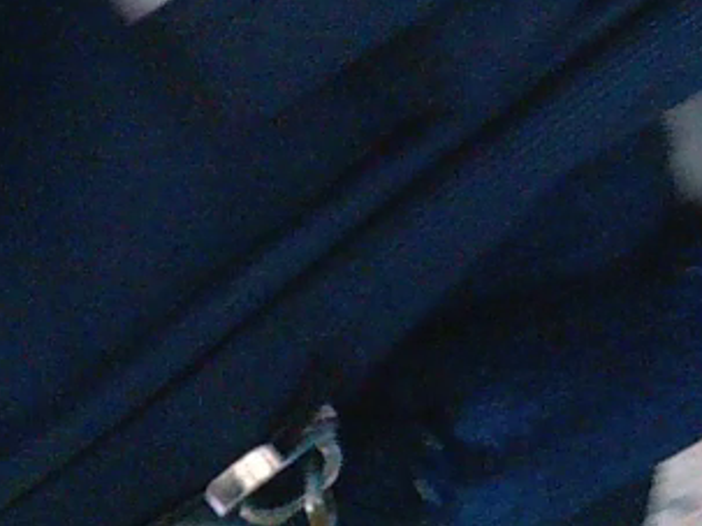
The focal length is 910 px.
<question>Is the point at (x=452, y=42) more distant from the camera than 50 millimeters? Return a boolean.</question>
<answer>True</answer>
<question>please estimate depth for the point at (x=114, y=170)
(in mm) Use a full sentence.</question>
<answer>The point at (x=114, y=170) lies at roughly 93 millimeters from the camera.</answer>
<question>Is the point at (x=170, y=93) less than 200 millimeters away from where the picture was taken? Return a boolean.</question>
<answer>True</answer>
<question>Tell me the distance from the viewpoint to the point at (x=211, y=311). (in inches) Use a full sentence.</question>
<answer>From the viewpoint of this photo, the point at (x=211, y=311) is 3.8 inches away.</answer>
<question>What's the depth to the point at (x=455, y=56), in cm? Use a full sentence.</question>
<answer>Relative to the camera, the point at (x=455, y=56) sits at a depth of 9.5 centimeters.</answer>
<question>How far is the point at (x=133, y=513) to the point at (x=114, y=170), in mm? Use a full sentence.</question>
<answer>Measured in 3D, the distance from the point at (x=133, y=513) to the point at (x=114, y=170) is 40 millimeters.</answer>
